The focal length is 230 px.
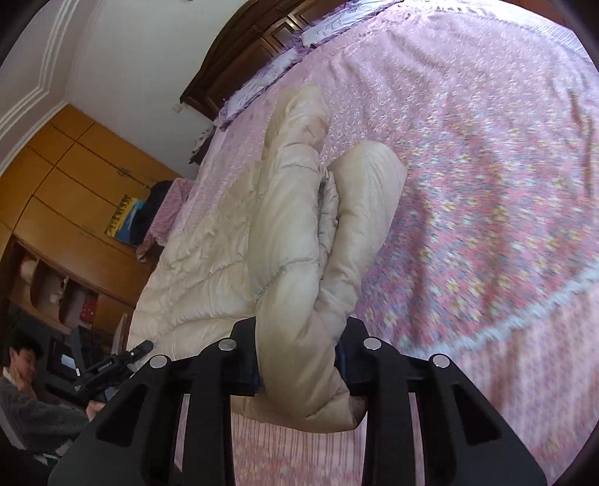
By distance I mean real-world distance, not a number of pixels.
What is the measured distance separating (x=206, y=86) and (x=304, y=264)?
2193mm

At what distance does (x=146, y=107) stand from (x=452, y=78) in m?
2.562

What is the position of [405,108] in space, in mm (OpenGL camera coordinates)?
(157, 196, -261)

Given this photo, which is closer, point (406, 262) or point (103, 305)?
point (406, 262)

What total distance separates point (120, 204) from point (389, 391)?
8.172 ft

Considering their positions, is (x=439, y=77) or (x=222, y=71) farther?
(x=222, y=71)

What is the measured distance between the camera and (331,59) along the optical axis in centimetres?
65.0

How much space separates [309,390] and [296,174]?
81mm

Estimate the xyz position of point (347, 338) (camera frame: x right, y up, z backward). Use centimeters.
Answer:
(2.0, -3.5, -8.1)

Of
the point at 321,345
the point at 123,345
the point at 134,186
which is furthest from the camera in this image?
the point at 134,186

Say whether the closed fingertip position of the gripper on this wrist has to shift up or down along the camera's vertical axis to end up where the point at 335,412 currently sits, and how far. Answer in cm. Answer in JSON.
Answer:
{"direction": "down", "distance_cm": 1.9}

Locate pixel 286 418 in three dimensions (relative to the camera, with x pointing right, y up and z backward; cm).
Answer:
(-0.3, -6.5, -6.9)

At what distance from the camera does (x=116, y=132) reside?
6.095 feet

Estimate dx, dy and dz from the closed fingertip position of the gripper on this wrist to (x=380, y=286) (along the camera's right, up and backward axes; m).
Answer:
(0.073, 0.000, -0.062)

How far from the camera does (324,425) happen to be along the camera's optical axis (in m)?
0.062

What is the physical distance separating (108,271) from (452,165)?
228.1cm

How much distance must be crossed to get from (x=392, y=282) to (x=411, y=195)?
0.090m

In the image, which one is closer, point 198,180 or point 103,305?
point 198,180

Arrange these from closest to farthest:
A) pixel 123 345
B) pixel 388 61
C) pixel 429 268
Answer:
1. pixel 429 268
2. pixel 388 61
3. pixel 123 345

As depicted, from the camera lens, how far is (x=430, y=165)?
0.201 meters

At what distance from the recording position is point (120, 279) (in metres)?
1.611

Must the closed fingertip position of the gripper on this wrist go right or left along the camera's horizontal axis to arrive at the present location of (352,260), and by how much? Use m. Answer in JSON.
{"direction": "right", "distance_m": 0.022}

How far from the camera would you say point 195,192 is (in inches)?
40.23

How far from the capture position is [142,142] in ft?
6.635

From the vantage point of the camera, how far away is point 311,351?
67 mm

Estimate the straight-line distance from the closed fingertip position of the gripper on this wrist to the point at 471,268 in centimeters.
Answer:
13.5

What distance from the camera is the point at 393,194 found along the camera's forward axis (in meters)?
0.106
